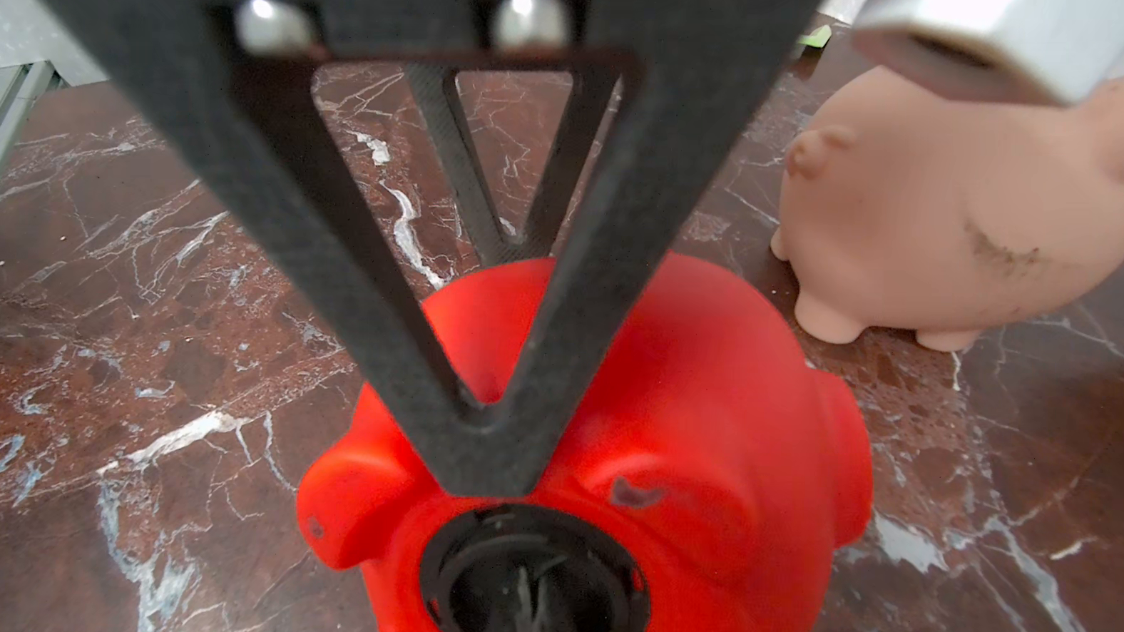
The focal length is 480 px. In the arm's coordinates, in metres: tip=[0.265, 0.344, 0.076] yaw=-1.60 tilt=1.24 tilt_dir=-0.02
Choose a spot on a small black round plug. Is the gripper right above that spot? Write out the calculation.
Small black round plug: pixel (613, 604)
Where the gripper would land: (528, 588)
Error right in the picture ~ 0.015 m
Error up in the picture ~ -0.006 m
Picture right, in the arm's axes = (cos(yaw), sin(yaw)) = (cos(-1.60), sin(-1.60)) = (-0.029, -1.000)
Picture up, in the arm's axes = (-sin(yaw), cos(yaw)) = (1.000, -0.029)
Move = error right * picture right + error up * picture up = 0.015 * (-0.029, -1.000) + (-0.006) * (1.000, -0.029) = (-0.006, -0.015) m
Target = tip + move = (0.265, 0.344) + (-0.006, -0.015) = (0.259, 0.329) m
Distance to move = sqrt((-0.006)**2 + (-0.015)**2) = 0.016 m
Lined up (within 0.02 m)? 0.016 < 0.02, so yes
